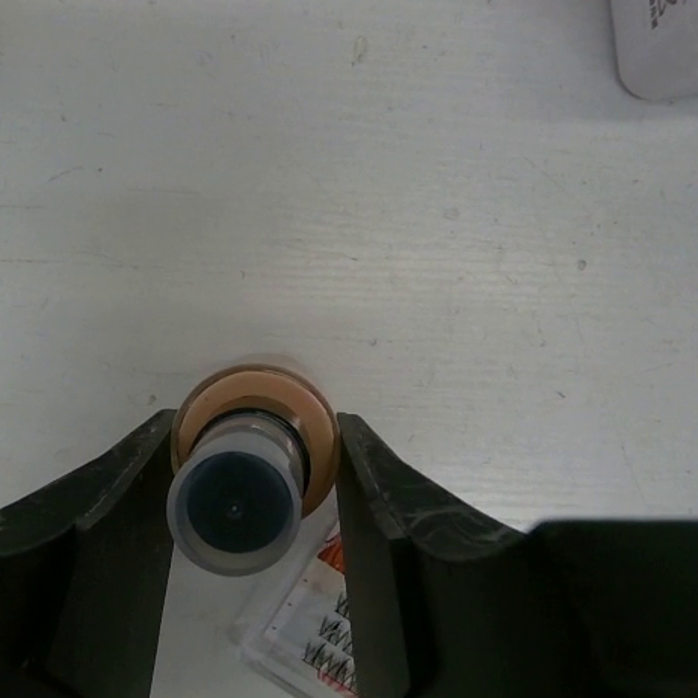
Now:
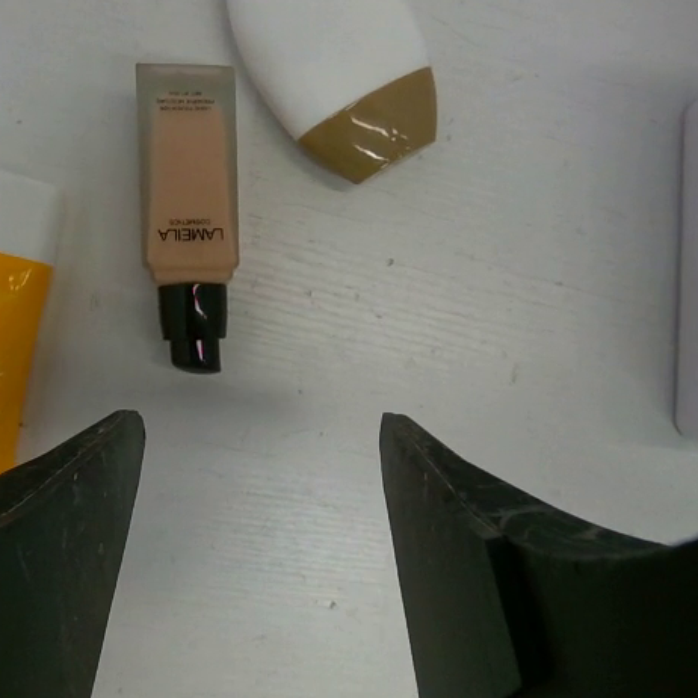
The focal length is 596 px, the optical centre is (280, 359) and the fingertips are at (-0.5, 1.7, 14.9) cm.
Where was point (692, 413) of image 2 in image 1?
[632, 42]
